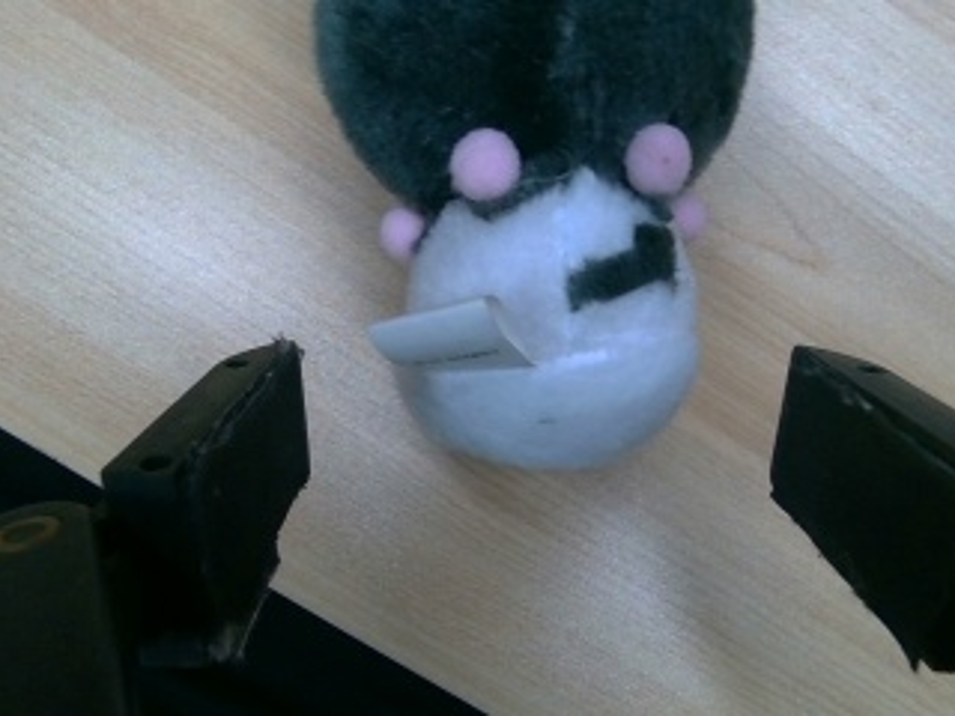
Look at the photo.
Measure the straight-line distance from the white label @ (452, 335) to the small plush toy @ (535, 111). Report lengths in m. Leave out the unit.
Answer: 0.035
What is the longest dimension of the white label @ (452, 335)? Report lengths in m. Leave out the unit.
Answer: 0.018
